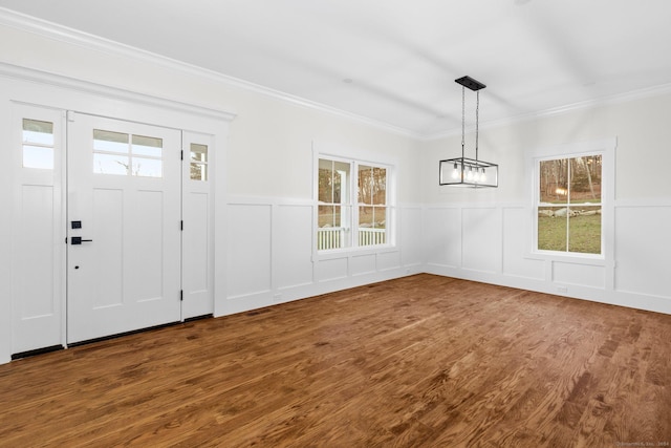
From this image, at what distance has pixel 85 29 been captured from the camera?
2.95m

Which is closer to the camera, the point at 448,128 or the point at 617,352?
the point at 617,352

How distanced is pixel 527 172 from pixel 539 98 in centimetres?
123

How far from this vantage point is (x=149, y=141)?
3492 mm

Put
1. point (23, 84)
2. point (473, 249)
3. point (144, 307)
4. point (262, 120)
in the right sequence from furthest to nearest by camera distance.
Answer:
1. point (473, 249)
2. point (262, 120)
3. point (144, 307)
4. point (23, 84)

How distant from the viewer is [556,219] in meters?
5.09

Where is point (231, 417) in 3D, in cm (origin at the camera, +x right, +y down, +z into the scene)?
(-63, 117, 199)

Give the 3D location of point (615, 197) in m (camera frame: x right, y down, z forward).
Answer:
(3.89, -0.36, 4.53)

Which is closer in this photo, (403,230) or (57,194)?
(57,194)

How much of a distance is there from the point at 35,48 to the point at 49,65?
153mm

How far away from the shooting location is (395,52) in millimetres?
3373

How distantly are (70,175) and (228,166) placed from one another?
152cm

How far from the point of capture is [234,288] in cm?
409

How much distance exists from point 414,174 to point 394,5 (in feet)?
14.2

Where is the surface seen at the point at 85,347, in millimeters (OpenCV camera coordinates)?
(-2313, 1144, 3021)

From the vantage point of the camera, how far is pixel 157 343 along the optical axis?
3123 millimetres

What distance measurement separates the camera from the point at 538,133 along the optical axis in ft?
17.3

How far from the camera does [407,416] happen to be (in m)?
2.01

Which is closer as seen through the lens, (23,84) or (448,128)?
(23,84)

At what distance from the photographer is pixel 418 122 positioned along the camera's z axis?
5.84 meters

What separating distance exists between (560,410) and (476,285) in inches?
146

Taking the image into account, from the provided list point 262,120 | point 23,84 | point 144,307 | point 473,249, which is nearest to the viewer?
point 23,84

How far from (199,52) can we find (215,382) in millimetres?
3143
